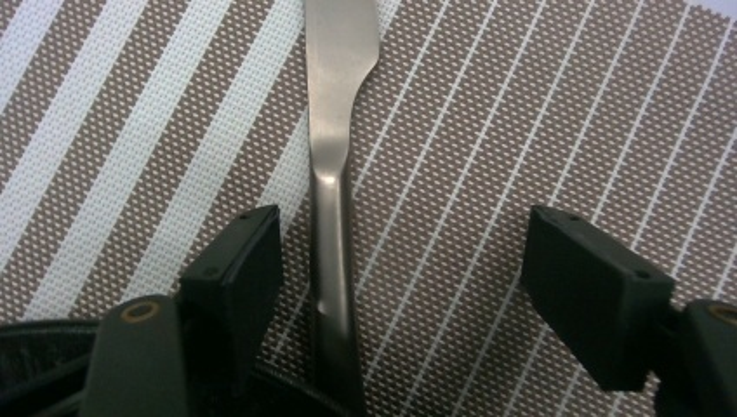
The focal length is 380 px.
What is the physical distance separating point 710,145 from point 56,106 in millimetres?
187

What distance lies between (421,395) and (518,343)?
0.030 m

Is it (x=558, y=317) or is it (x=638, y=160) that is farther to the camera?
(x=638, y=160)

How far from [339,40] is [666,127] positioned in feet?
0.317

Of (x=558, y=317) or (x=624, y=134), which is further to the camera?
(x=624, y=134)

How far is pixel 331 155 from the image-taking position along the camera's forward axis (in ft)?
0.342

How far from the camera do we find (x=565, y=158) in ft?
0.349

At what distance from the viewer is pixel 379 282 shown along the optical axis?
10.5 centimetres

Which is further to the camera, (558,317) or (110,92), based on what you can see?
(110,92)

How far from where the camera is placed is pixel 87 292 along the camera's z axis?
0.344 feet

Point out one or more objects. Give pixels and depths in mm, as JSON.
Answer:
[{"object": "plain silver metal table knife", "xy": [336, 174], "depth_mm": 103}]

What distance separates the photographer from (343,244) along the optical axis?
0.102 metres

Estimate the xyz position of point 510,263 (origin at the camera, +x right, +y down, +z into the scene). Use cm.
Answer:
(4.0, 1.5, 10.5)

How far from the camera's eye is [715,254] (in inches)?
4.15

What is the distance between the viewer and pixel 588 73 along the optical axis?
0.108 m

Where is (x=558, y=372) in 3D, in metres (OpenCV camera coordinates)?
(0.053, 0.046, 0.104)

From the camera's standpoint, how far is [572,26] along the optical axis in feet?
0.357

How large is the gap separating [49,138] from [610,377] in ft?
0.485
